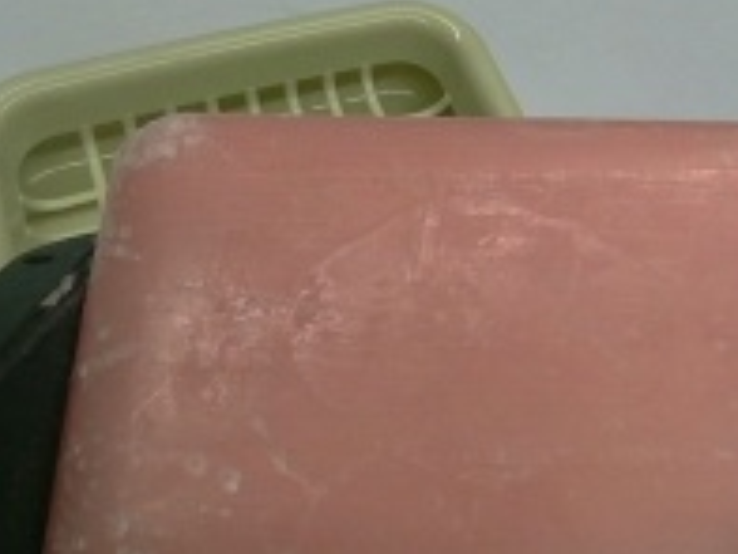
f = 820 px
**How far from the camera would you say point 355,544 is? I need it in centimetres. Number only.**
6.6

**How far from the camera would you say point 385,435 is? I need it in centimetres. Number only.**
6.9

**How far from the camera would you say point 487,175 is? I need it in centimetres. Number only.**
7.9

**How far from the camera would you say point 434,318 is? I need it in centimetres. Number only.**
7.3

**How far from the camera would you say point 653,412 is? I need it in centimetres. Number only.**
7.0

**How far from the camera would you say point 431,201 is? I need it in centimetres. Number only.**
7.8

